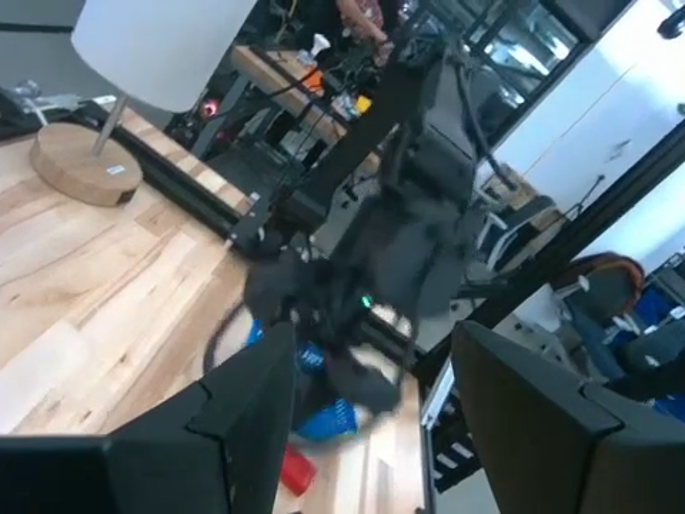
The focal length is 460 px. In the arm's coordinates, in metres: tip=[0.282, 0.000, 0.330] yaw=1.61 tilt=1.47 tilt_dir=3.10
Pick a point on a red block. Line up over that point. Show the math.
Red block: pixel (298, 470)
Going straight down, the gripper lands: below the image
Gap right in the image ≈ 0.180 m
Gap up in the image ≈ 0.252 m
Image right, in the arm's axes = (cos(yaw), sin(yaw)) = (cos(1.61), sin(1.61)) = (-0.039, 0.999)
Image up, in the arm's axes = (-sin(yaw), cos(yaw)) = (-0.999, -0.039)
Move = gap right × image right + gap up × image up = 0.180 × (-0.039, 0.999) + 0.252 × (-0.999, -0.039) = (-0.259, 0.170) m
Target = tip + move = (0.282, 0.000) + (-0.259, 0.170) = (0.023, 0.170) m
Distance to move = √((-0.259)² + 0.170²) = 0.310 m
Lined up already (within 0.02 m)? 0.310 ≥ 0.02, so no
